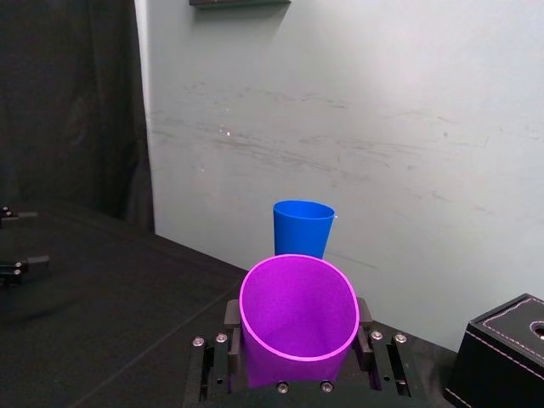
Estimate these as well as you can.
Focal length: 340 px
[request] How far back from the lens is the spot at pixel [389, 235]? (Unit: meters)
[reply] 0.696
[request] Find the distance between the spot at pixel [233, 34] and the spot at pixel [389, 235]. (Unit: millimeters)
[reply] 587
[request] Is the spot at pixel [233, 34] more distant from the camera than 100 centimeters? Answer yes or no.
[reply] No
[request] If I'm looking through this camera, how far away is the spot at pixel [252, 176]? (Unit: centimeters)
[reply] 85.3
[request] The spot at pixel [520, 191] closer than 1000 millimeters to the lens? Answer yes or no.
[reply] Yes
